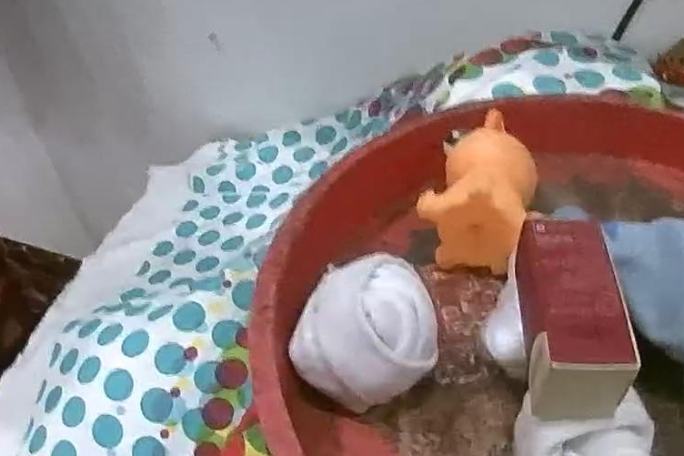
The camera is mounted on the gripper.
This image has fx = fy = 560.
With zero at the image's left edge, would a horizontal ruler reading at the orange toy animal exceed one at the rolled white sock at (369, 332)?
yes
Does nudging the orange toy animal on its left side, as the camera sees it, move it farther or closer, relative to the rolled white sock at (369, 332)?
farther
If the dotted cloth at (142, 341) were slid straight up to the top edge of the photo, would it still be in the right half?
no
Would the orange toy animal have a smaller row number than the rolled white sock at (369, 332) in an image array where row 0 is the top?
yes
